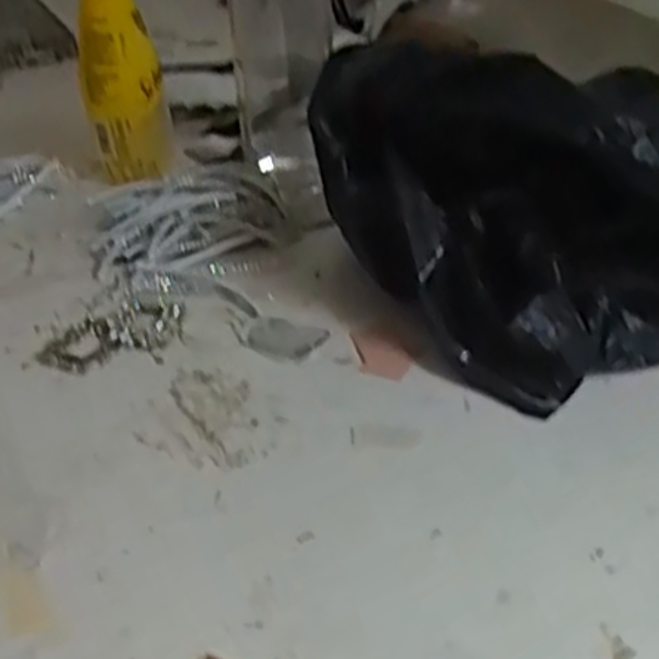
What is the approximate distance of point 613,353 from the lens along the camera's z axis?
60.3cm

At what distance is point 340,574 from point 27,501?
170 mm

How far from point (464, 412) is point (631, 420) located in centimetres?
9.3

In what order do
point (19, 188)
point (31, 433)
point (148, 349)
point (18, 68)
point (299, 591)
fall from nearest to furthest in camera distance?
point (299, 591) < point (31, 433) < point (148, 349) < point (19, 188) < point (18, 68)

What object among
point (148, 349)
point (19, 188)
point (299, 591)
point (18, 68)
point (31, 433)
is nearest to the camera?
point (299, 591)

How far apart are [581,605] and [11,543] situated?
0.273 metres

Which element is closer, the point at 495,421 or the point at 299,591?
the point at 299,591

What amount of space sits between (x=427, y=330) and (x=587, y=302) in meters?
0.098

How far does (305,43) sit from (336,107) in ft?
0.804

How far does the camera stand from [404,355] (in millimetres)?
615

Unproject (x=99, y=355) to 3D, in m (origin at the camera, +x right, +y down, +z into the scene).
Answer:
(-0.144, 0.016, 0.628)

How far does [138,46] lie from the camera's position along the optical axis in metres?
0.793

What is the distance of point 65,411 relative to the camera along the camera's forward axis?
582 mm

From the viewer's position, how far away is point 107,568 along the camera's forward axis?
1.561 ft

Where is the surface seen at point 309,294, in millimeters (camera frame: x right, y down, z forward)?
(-14, -24, 695)

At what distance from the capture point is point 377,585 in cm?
46.3

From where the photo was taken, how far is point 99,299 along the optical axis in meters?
0.683

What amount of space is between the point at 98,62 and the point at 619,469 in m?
0.522

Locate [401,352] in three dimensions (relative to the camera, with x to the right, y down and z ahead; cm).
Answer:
(4.4, 1.4, 61.6)

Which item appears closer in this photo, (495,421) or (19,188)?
(495,421)

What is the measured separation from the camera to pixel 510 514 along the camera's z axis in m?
0.498

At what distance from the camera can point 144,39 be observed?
801 mm

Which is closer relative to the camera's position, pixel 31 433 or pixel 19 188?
pixel 31 433
